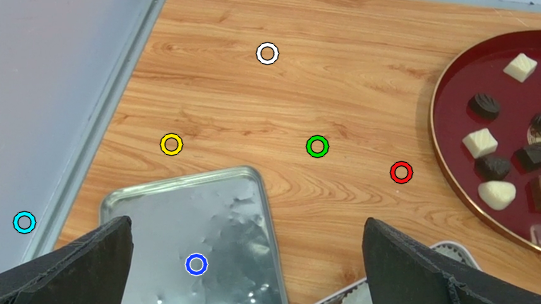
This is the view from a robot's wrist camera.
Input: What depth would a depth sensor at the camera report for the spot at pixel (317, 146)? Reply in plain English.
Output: Close to 494mm.
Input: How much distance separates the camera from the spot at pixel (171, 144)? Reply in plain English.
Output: The spot at pixel (171, 144) sits about 501mm away.
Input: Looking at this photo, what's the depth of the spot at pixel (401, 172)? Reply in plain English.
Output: Roughly 475mm.
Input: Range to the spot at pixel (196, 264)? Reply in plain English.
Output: The depth is 424mm.
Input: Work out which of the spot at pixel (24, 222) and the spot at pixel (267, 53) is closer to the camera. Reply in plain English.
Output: It looks like the spot at pixel (24, 222) is nearer.
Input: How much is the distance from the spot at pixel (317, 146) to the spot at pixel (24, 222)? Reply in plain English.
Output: Somewhere around 363mm.
